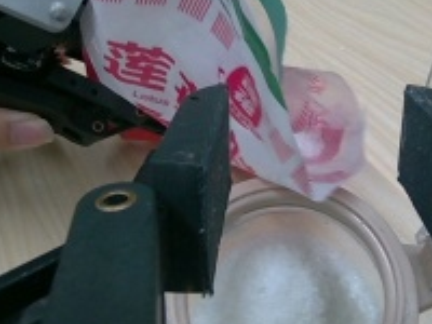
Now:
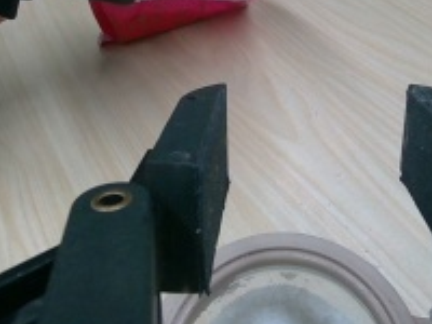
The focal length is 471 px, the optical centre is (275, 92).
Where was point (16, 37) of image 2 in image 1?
hidden
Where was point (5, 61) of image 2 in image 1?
hidden
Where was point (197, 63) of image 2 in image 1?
hidden
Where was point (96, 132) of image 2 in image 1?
hidden
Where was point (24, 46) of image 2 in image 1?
hidden
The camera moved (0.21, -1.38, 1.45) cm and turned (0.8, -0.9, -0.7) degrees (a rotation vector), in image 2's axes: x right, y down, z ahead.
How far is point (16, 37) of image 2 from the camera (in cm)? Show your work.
Match in image 1: hidden, so can't triangulate
Depth ≈ 39.3 cm
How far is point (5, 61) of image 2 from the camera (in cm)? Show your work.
Match in image 1: hidden, so can't triangulate
Depth ≈ 37.0 cm
